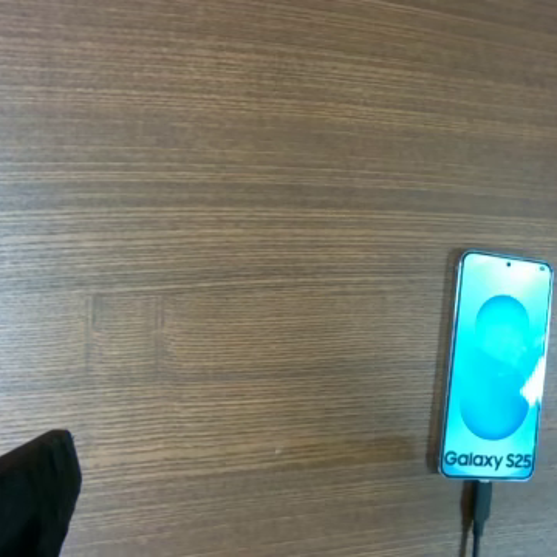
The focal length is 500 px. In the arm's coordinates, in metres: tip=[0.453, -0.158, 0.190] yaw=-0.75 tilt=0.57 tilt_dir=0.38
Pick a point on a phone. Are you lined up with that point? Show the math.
Phone: at (495, 384)
Where the gripper would land: (231, 355)
Offset right in the picture ≈ 0.170 m
Offset up in the picture ≈ -0.021 m
Picture right, in the arm's axes = (cos(yaw), sin(yaw)) = (cos(-0.75), sin(-0.75)) = (0.732, -0.682)
Picture up, in the arm's axes = (-sin(yaw), cos(yaw)) = (0.682, 0.732)
Move = offset right × picture right + offset up × picture up = 0.170 × (0.732, -0.682) + (-0.021) × (0.682, 0.732) = (0.110, -0.131) m
New position = tip + move = (0.453, -0.158) + (0.110, -0.131) = (0.563, -0.289) m
Length of the move = √(0.110² + (-0.131)²) = 0.171 m
Lined up (within 0.02 m)? 0.171 ≥ 0.02, so no
